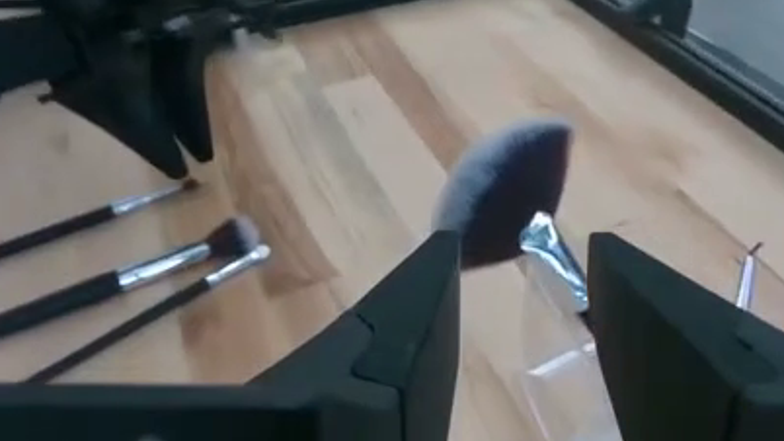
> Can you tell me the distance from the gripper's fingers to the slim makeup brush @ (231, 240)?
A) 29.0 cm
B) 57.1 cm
A
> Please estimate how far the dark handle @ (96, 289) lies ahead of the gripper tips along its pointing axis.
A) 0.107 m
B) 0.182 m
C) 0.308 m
B
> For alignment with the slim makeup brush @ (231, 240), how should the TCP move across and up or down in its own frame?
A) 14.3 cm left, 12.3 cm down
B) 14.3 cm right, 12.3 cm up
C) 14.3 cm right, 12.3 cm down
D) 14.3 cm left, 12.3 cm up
A
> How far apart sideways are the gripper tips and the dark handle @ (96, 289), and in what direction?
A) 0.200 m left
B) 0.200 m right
A
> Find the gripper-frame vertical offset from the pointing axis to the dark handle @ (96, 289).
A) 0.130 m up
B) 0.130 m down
B
